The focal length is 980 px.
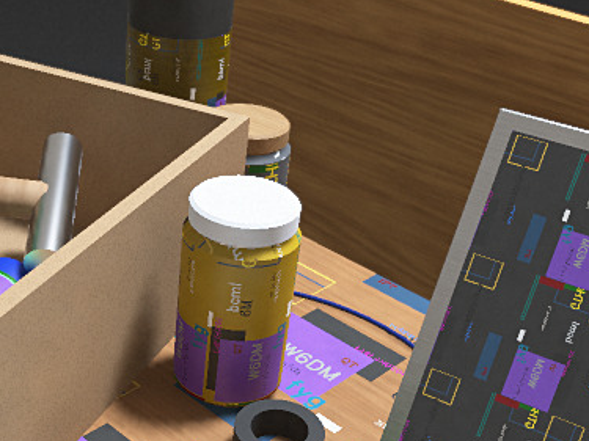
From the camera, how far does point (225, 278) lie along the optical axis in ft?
1.707

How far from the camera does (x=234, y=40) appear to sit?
47.07 inches

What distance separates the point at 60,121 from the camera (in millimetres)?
694

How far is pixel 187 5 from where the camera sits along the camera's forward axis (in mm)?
669

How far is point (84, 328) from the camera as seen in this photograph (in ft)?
1.631

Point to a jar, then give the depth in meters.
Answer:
[236,289], 0.523 meters

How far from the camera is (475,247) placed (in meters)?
0.486

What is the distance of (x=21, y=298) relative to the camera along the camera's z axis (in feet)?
1.412

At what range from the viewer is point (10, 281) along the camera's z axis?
0.569 metres
